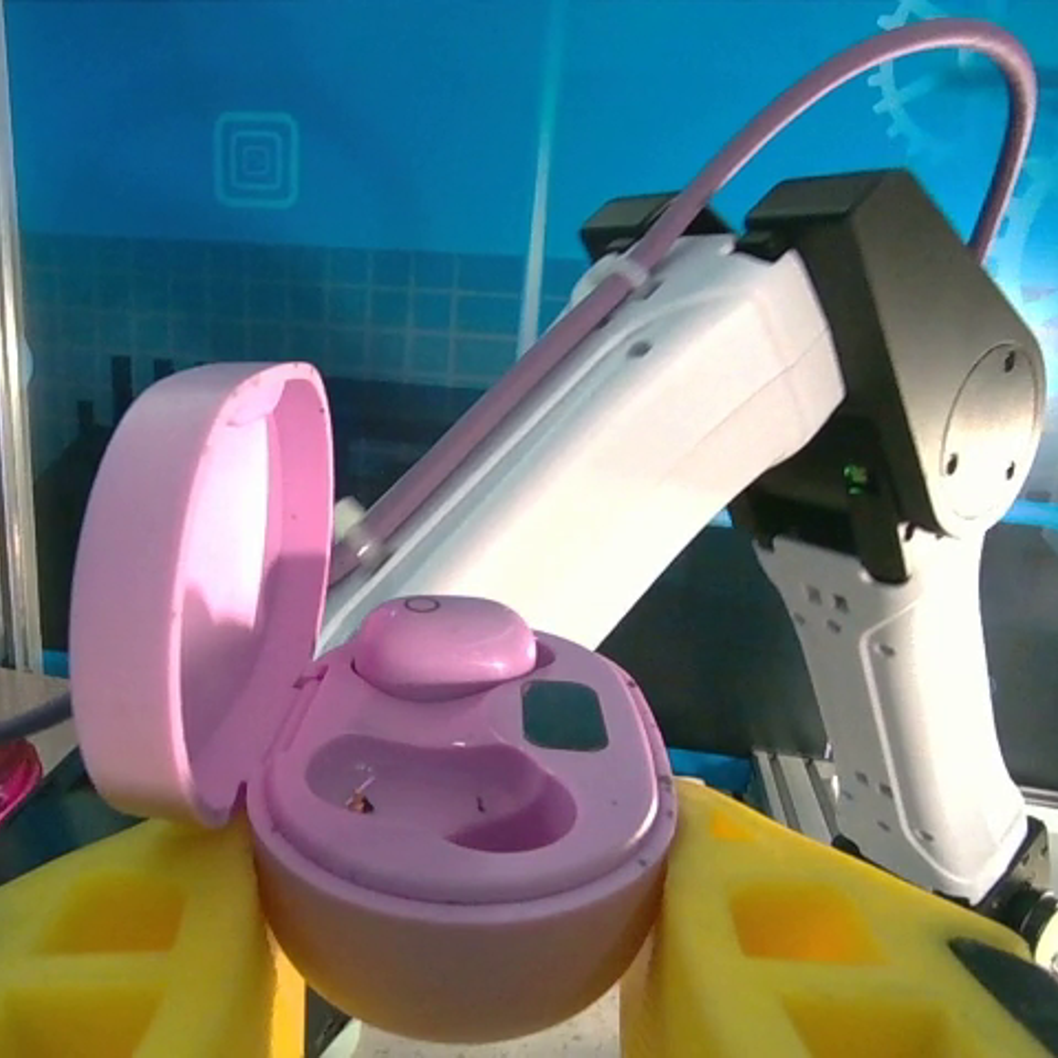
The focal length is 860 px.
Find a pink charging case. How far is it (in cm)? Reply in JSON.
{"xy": [452, 781], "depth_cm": 7.8}
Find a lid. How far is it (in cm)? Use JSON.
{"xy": [241, 638], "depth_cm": 9.6}
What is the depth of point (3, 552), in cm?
83.8
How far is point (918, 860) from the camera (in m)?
0.356
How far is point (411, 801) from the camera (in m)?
0.076
